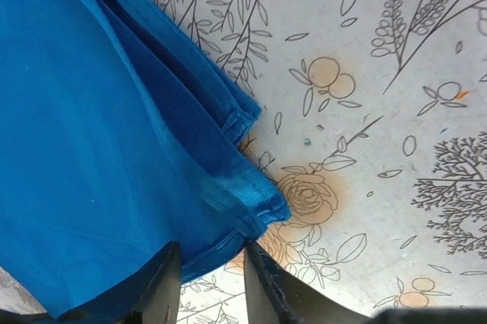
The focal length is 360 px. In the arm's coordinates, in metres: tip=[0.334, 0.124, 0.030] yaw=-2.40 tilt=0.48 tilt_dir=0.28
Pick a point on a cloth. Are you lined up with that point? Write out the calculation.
Cloth: at (52, 116)
Spot straight below the gripper: (228, 224)
Error right in the picture ≈ -0.096 m
Error up in the picture ≈ 0.032 m
Picture right, in the arm's axes = (cos(yaw), sin(yaw)) = (cos(-2.40), sin(-2.40)) = (-0.737, -0.675)
Picture up, in the arm's axes = (-sin(yaw), cos(yaw)) = (0.675, -0.737)
Move = error right × picture right + error up × picture up = -0.096 × (-0.737, -0.675) + 0.032 × (0.675, -0.737) = (0.092, 0.041) m
Target = tip + move = (0.334, 0.124) + (0.092, 0.041) = (0.426, 0.165) m
Length of the move = √(0.092² + 0.041²) = 0.101 m
Lined up (within 0.02 m)? 0.101 ≥ 0.02, so no
